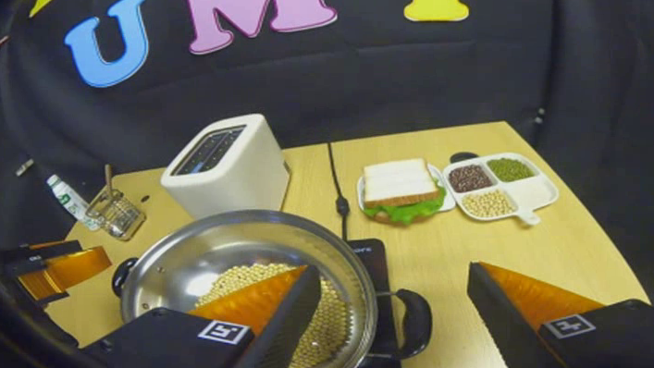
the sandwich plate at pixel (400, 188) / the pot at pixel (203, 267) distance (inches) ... 10.3
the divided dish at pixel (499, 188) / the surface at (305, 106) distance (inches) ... 18.0
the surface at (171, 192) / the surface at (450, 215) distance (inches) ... 14.9
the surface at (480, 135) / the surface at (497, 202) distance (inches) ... 8.9
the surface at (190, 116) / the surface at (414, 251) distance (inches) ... 25.7
